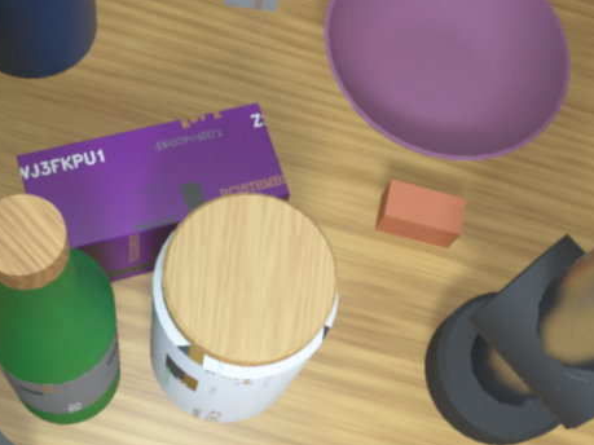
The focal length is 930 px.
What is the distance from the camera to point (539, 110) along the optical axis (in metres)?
0.618

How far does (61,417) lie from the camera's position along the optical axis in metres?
0.502

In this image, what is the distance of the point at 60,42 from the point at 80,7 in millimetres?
27

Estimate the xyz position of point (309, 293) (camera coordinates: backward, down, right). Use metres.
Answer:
(-0.418, 0.032, 0.006)

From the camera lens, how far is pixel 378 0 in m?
0.645

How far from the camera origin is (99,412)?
0.528 metres

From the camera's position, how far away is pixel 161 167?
510 millimetres

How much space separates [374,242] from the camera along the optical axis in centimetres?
59.6

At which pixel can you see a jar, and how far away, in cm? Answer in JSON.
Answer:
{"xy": [240, 304], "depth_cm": 41.0}

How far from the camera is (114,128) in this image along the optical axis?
596 mm

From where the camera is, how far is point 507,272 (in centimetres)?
60.4

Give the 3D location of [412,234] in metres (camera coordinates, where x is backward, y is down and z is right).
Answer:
(-0.595, 0.008, 0.073)
